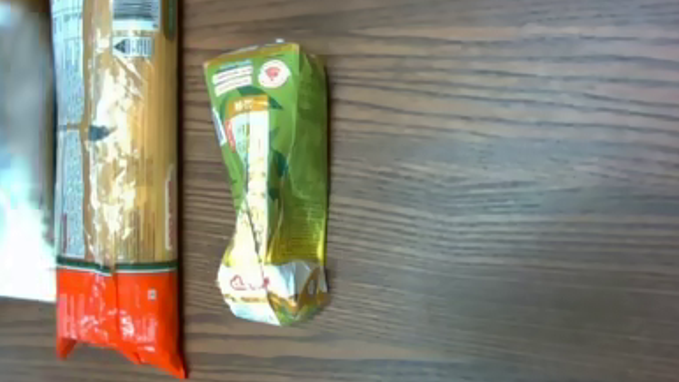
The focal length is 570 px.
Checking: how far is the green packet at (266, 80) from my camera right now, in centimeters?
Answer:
About 27 centimeters from the camera.
